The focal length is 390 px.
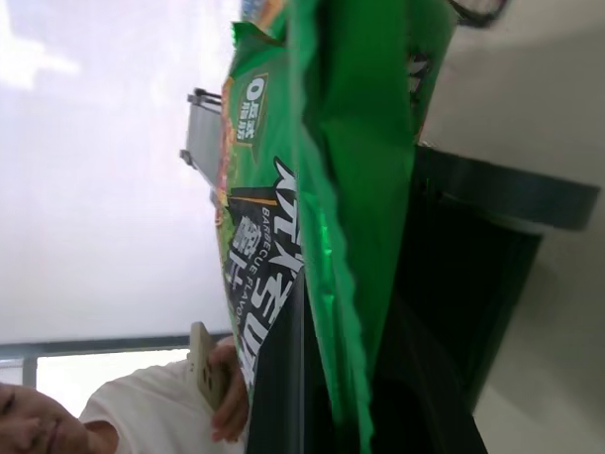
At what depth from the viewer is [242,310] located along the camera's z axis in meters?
0.128

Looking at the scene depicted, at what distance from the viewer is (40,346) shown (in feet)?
3.171

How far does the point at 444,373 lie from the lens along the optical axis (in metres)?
0.068

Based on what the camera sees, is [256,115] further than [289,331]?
Yes

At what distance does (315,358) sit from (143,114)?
33.75 inches

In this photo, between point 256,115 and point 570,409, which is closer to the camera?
point 256,115

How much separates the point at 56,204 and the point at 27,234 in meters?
0.096

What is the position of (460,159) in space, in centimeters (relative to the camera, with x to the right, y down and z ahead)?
(5.2, -2.2, 12.9)

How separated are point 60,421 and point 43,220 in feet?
1.388

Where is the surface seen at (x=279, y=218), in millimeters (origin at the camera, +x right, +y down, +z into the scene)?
(-7, -2, 112)

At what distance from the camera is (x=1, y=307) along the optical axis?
87.8cm

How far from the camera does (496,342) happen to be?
0.128 metres

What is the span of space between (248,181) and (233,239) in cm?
2.2

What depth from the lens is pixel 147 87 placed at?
0.792 m

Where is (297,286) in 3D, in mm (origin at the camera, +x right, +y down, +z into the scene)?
(-1, 13, 85)

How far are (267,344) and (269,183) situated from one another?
58 mm

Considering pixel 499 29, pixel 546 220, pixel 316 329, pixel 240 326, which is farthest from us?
pixel 499 29

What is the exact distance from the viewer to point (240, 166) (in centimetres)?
13.4

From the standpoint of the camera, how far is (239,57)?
0.494ft

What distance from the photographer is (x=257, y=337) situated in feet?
0.382

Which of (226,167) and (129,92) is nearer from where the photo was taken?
(226,167)

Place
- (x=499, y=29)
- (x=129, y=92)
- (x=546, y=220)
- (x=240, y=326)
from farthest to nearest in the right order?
1. (x=129, y=92)
2. (x=499, y=29)
3. (x=240, y=326)
4. (x=546, y=220)

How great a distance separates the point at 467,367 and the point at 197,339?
14.32 inches
